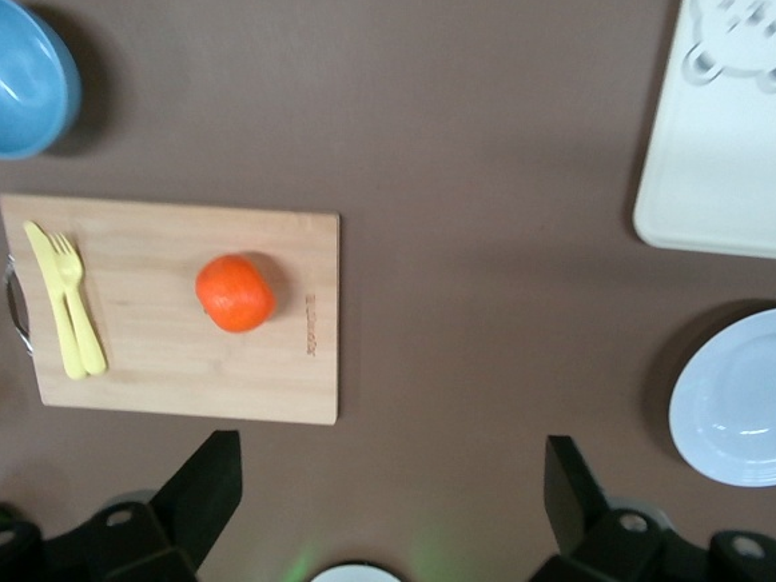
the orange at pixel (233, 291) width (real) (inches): 2.2
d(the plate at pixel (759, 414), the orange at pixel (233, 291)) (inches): 22.7
